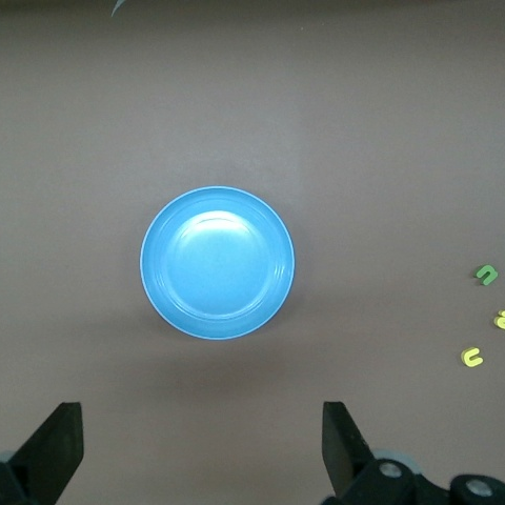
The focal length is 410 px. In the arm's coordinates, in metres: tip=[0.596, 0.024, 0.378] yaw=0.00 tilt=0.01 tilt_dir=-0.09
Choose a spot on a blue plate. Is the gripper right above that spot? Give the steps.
Blue plate: at (218, 251)
Where the gripper would land: (218, 278)
Error right in the image ≈ 0.002 m
Error up in the image ≈ 0.036 m
Image right, in the arm's axes = (cos(yaw), sin(yaw)) = (cos(0.00), sin(0.00)) = (1.000, 0.000)
Image up, in the arm's axes = (-sin(yaw), cos(yaw)) = (0.000, 1.000)
Move = error right * image right + error up * image up = 0.002 * (1.000, 0.000) + 0.036 * (0.000, 1.000) = (0.002, 0.036) m
Target = tip + move = (0.596, 0.024) + (0.002, 0.036) = (0.598, 0.060) m
Length of the move = sqrt(0.002^2 + 0.036^2) = 0.036 m
Lined up (within 0.02 m)? 0.036 >= 0.02, so no
